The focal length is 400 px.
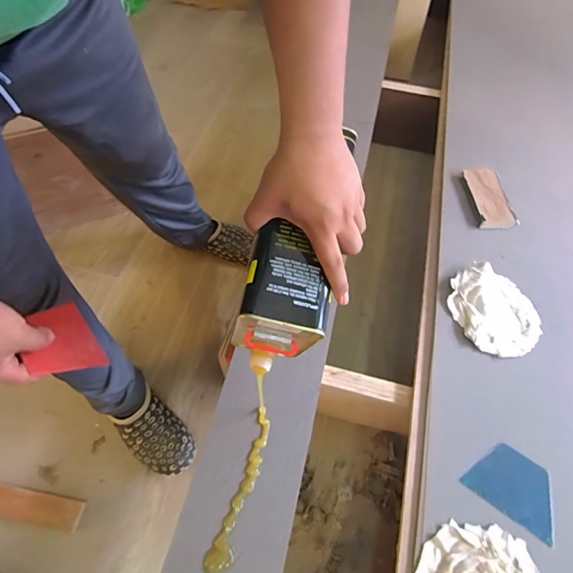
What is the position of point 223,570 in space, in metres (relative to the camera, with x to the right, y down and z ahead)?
(-0.086, 0.389, 0.547)

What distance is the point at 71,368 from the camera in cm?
47.1

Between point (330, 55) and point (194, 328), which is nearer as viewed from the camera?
point (330, 55)

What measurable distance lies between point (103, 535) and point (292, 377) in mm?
477

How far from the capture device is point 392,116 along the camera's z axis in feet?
4.116

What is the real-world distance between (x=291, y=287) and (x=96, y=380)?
525 millimetres

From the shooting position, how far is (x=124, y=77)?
0.552 meters

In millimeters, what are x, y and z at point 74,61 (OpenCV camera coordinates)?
(-251, -266, 474)

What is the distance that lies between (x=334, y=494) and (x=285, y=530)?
0.254 meters

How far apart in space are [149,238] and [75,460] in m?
0.572

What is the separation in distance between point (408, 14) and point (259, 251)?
1.516m

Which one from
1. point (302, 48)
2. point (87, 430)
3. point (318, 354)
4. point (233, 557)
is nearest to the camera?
point (302, 48)

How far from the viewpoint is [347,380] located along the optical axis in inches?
28.72

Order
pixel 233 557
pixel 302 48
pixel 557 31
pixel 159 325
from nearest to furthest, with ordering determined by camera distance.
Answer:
pixel 302 48
pixel 233 557
pixel 159 325
pixel 557 31

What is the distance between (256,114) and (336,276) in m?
1.199

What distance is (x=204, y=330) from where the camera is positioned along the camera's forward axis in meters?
1.001

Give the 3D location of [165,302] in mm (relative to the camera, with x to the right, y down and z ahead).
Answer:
(-312, 41, 1038)

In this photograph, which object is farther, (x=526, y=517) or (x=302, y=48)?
(x=526, y=517)

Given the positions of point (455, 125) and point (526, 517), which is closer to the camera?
point (526, 517)

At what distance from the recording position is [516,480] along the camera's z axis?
626mm

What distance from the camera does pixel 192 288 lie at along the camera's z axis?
1.059 metres

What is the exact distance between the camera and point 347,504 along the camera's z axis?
790 mm

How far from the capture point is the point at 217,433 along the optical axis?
649 millimetres
